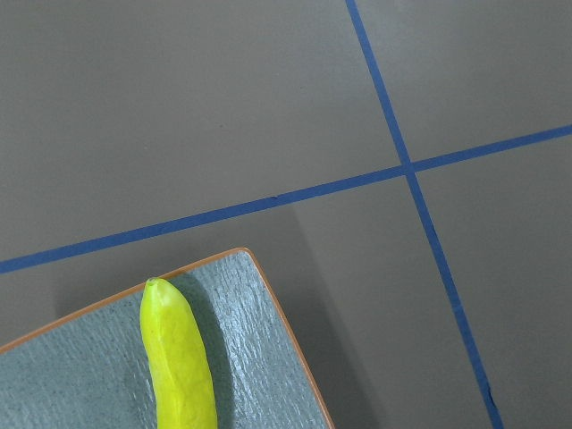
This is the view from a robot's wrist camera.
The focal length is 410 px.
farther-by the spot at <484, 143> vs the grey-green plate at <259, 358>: 0.121m.
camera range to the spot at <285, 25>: 0.423m.
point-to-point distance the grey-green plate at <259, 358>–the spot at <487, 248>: 0.246m.
